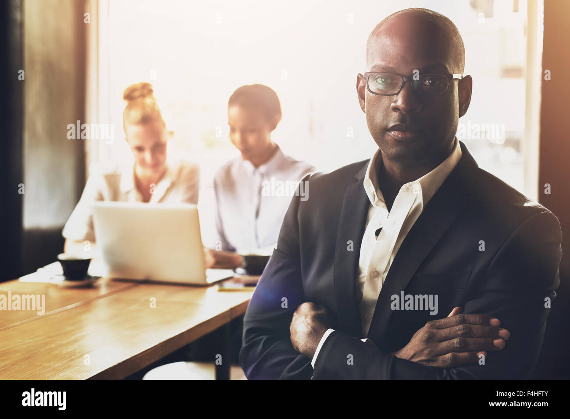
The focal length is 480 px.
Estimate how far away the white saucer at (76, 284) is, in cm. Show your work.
Edges: (51, 279), (100, 277)
Real size ≈ 21.6 cm
Apparent size = √((100 − 51)² + (279 − 277)²) = 49 px
Distance = focal length × real size ÷ apparent size = 480 × 21.6 ÷ 49 = 211.6 cm
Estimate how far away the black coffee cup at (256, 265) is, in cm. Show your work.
Edges: (242, 256), (270, 256)
Real size ≈ 12.4 cm
Apparent size = 270 − 242 = 28 px
Distance = focal length × real size ÷ apparent size = 480 × 12.4 ÷ 28 = 212.6 cm
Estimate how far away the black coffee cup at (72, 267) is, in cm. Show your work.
Edges: (58, 260), (91, 260)
Real size ≈ 14.5 cm
Apparent size = 91 − 58 = 33 px
Distance = focal length × real size ÷ apparent size = 480 × 14.5 ÷ 33 = 210.9 cm
